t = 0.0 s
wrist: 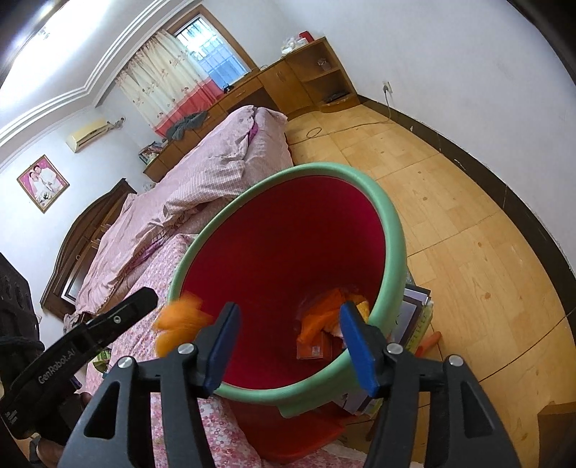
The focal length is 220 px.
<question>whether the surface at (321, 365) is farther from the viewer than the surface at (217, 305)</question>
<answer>Yes.</answer>
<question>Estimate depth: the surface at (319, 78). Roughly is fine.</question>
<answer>About 186 centimeters.</answer>
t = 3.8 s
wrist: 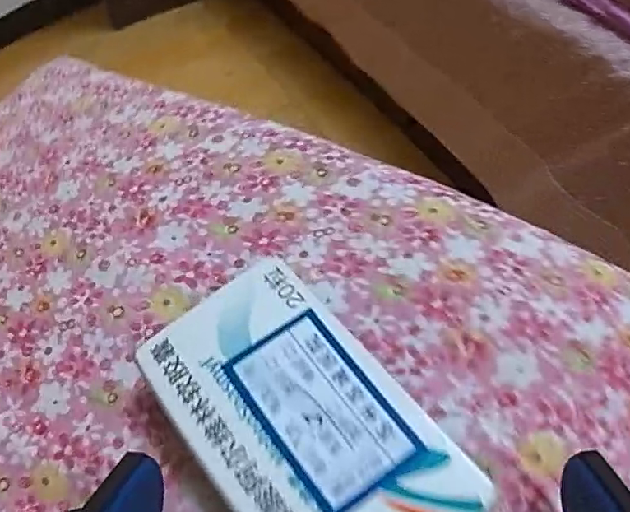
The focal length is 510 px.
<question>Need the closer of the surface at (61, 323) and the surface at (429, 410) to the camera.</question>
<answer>The surface at (429, 410).</answer>
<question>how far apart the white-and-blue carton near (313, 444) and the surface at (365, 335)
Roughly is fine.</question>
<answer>About 4 centimeters.</answer>
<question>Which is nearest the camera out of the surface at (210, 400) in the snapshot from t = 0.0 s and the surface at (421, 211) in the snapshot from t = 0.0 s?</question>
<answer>The surface at (210, 400) in the snapshot from t = 0.0 s.</answer>
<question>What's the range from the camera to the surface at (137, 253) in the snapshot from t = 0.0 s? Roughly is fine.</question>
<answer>About 91 centimeters.</answer>
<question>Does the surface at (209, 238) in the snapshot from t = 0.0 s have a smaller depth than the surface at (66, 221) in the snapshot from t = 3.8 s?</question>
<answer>No.</answer>
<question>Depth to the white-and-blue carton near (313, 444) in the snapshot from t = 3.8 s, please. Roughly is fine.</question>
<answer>About 11 centimeters.</answer>
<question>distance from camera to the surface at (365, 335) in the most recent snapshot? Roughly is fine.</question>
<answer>About 15 centimeters.</answer>
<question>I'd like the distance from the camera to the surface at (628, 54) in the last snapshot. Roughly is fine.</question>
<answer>About 46 centimeters.</answer>
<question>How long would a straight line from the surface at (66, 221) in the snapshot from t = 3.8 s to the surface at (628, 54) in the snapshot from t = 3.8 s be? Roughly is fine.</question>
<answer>About 57 centimeters.</answer>
